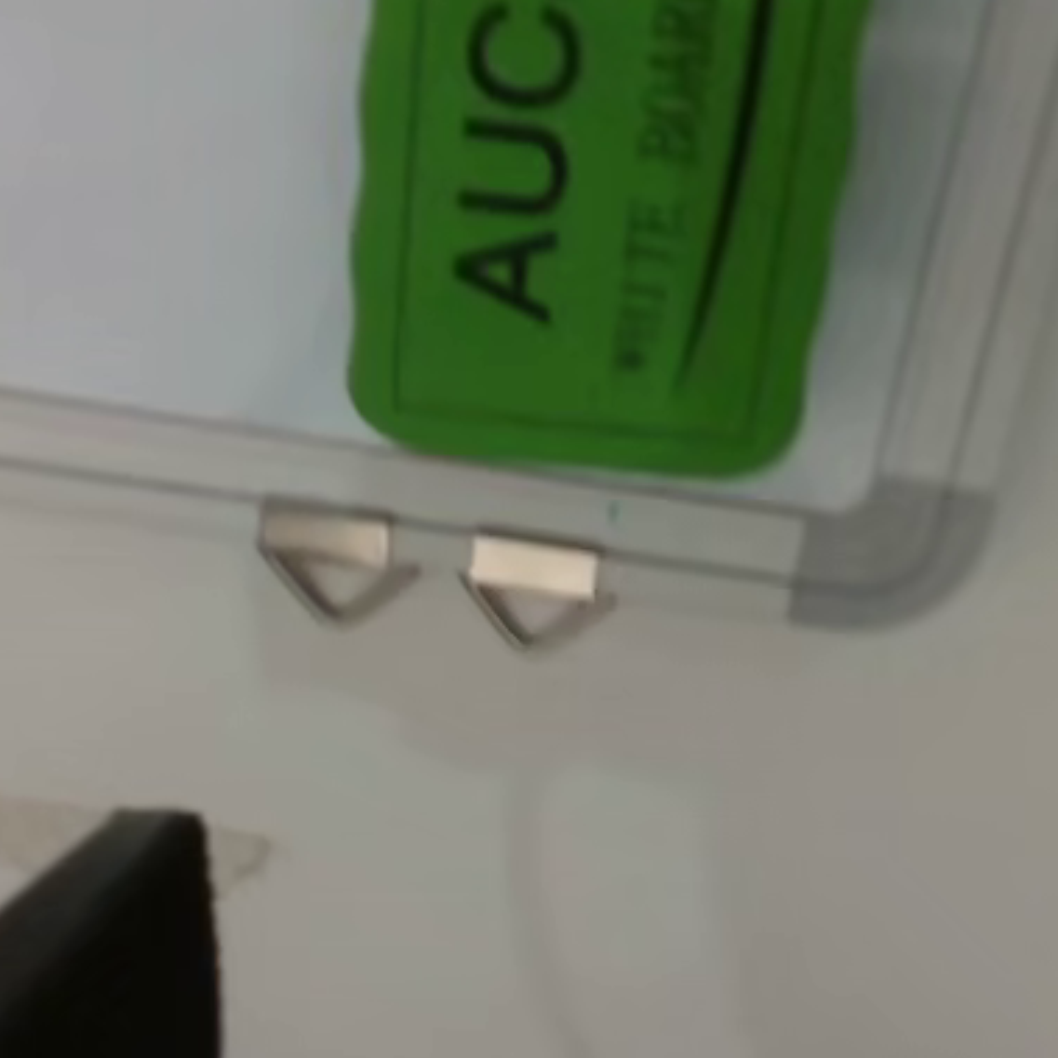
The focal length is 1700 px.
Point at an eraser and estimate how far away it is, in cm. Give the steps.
Location: (595, 121)
Edge pixels: (360, 106), (853, 134)
Size in pixels = sqrt((853 - 360)^2 + (134 - 106)^2) = 494 px
Real size ≈ 5.8 cm
Depth = focal length * real size / size in pixels = 1700 * 5.8 / 494 = 20.0 cm
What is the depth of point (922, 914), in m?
0.293
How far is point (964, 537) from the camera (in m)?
0.265
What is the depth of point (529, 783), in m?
0.282
